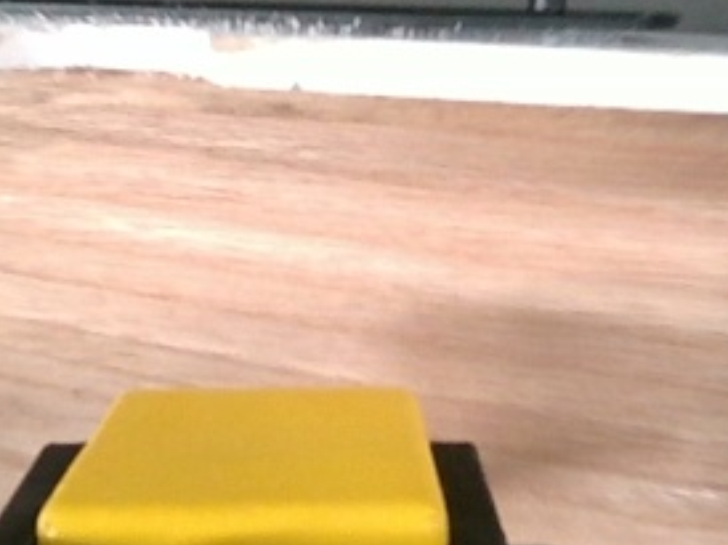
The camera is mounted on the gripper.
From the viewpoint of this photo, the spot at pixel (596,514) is 253 mm away.
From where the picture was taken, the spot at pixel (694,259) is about 231 mm away.
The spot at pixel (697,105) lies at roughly 157 mm from the camera.
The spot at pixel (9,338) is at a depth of 262 mm.
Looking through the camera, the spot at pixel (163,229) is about 247 mm away.
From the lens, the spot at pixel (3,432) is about 270 mm away.
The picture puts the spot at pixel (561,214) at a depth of 233 mm.
